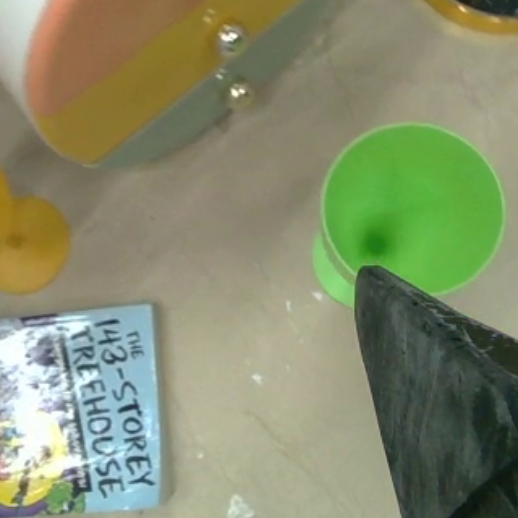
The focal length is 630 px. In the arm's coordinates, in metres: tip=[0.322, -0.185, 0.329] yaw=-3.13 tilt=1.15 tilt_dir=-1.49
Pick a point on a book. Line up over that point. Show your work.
Book: at (57, 418)
Spot straight below the gripper: (248, 346)
Gap right in the picture ≈ -0.130 m
Gap up in the picture ≈ -0.049 m
Picture right, in the arm's axes = (cos(yaw), sin(yaw)) = (cos(-3.13), sin(-3.13)) = (-1.000, -0.012)
Picture up, in the arm's axes = (-sin(yaw), cos(yaw)) = (0.012, -1.000)
Move = gap right × picture right + gap up × picture up = -0.130 × (-1.000, -0.012) + (-0.049) × (0.012, -1.000) = (0.129, 0.051) m
Goal = tip + move = (0.322, -0.185) + (0.129, 0.051) = (0.451, -0.134) m
Distance to move = √(0.129² + 0.051²) = 0.139 m
Lined up already (within 0.02 m)? 0.139 ≥ 0.02, so no
